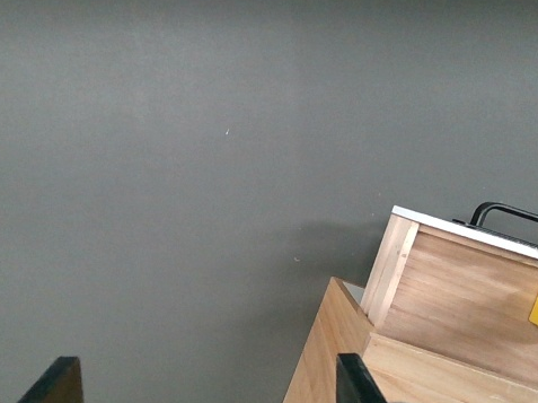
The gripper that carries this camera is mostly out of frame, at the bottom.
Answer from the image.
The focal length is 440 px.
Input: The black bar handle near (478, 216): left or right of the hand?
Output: Right.
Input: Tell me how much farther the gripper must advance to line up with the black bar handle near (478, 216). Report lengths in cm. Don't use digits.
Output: Thirty centimetres.
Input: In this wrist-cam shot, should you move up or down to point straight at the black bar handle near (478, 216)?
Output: Up.
